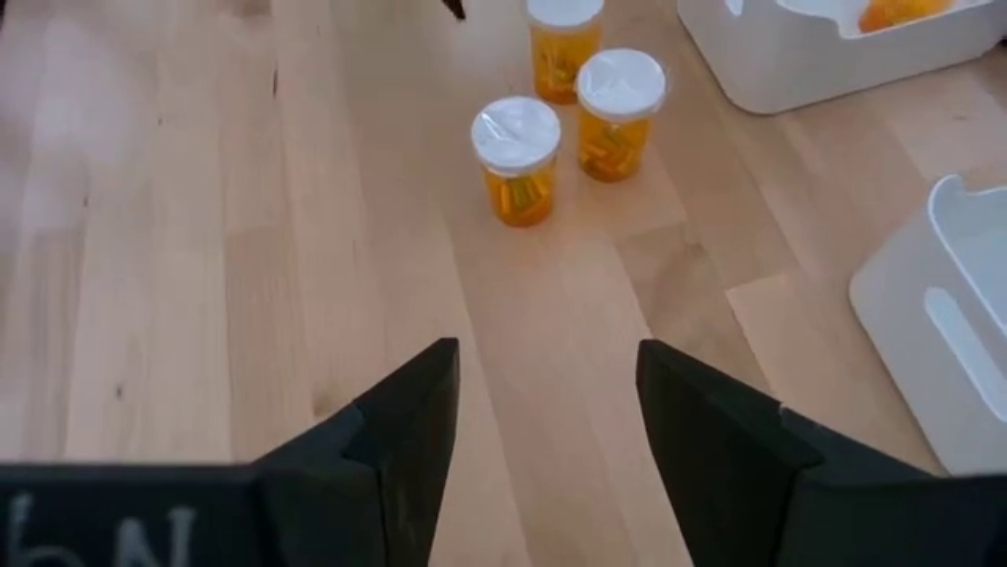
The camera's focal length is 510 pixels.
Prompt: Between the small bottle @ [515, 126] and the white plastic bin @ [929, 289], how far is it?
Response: About 19.8 cm.

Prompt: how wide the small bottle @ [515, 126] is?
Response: About 3.6 cm.

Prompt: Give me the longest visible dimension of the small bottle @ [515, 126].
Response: About 7.2 cm.

